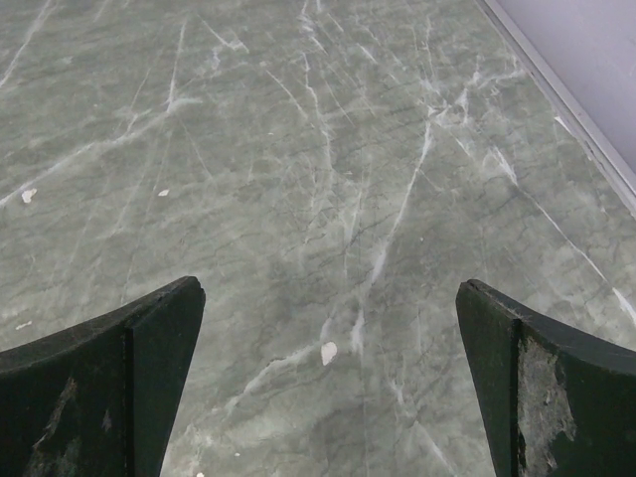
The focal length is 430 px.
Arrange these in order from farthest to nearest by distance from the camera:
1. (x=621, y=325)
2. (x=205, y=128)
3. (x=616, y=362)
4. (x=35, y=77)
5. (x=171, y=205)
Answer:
(x=35, y=77) → (x=205, y=128) → (x=171, y=205) → (x=621, y=325) → (x=616, y=362)

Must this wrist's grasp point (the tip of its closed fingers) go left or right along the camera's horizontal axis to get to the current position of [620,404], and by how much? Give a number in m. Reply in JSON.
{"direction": "right", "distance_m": 0.039}

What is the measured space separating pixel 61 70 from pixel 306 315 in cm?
25.5

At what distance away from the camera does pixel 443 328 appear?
210mm

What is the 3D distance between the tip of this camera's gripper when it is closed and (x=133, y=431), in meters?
0.07

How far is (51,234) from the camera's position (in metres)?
0.24

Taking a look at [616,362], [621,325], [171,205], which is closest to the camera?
[616,362]

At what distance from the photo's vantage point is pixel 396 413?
0.19 m

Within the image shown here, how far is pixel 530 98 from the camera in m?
0.30

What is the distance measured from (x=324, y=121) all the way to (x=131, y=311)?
20.0cm

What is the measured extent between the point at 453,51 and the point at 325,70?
10.2cm

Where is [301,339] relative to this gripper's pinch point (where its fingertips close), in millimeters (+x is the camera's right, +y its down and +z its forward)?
(-12, 31, 59)

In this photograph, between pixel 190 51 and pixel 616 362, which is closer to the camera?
pixel 616 362

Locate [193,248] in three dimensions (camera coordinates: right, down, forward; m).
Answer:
(-0.066, 0.006, 0.236)

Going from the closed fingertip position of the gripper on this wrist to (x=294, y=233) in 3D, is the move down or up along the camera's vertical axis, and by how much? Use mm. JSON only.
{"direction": "up", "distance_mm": 21}

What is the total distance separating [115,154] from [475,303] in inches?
9.31

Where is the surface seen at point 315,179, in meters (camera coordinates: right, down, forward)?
(-0.001, -0.035, 0.260)

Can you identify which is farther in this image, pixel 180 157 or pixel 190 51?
pixel 190 51

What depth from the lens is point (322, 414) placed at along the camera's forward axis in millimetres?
191

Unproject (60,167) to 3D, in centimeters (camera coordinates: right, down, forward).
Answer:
(-15.4, -4.3, 26.6)

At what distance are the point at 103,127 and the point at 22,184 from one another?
0.06 meters

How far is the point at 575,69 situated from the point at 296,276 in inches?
11.57

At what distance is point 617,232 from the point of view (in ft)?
0.78

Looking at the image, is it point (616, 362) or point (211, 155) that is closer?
point (616, 362)

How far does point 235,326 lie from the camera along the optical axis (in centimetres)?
21.3

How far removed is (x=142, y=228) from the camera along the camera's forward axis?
243 millimetres

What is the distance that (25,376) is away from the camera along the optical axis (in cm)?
7.5
